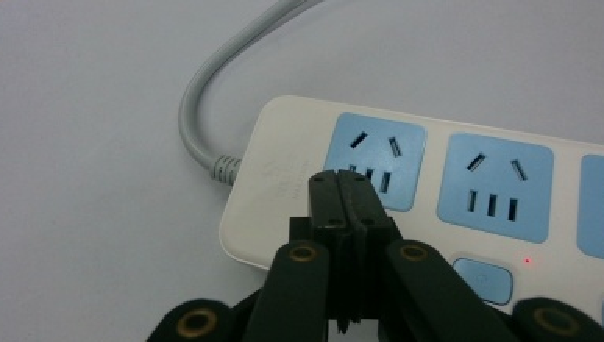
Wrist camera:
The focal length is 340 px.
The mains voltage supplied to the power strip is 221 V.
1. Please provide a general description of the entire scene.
A black gripper with closed fingers extends over a white power strip that has blue socket panels, a blue switch and a red indicator light. A grey cable leaves the left end of the strip and curves towards the top of the view. Everything rests on a plain, pale grey surface.
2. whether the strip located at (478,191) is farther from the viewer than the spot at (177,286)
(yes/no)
no
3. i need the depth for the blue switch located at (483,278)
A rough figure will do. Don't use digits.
ten centimetres
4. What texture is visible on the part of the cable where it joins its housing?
The cable has a ribbed texture where it joins the housing.
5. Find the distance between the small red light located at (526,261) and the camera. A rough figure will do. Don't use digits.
ten centimetres
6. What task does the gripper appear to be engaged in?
The gripper appears to be approaching a power strip, possibly to press its switch or interact with a socket.
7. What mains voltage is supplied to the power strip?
The mains voltage supplied to the power strip is 221 V.
